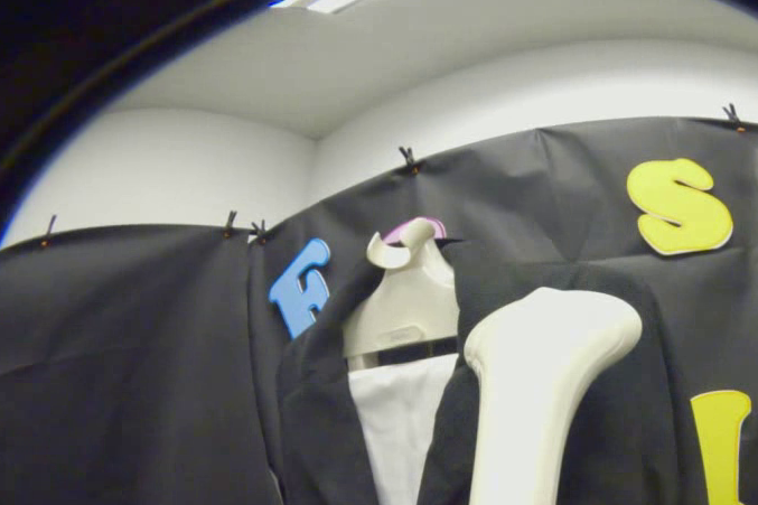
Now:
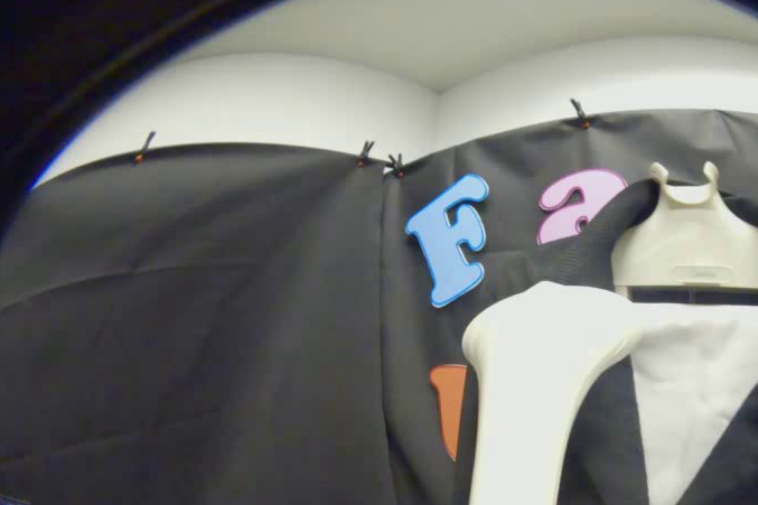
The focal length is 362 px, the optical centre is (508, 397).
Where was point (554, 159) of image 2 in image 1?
[386, 212]
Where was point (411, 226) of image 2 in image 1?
[272, 294]
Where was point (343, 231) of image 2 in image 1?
[215, 304]
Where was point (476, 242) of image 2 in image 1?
[322, 303]
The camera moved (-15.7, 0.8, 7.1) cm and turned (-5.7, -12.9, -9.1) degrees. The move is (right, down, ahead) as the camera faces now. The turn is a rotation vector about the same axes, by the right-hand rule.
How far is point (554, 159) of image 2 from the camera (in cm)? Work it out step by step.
In image 1: (386, 212)
Lens distortion: too large to triangulate
Depth ≈ 69.1 cm
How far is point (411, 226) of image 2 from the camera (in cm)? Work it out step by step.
In image 1: (272, 294)
Lens distortion: too large to triangulate
Depth ≈ 89.6 cm
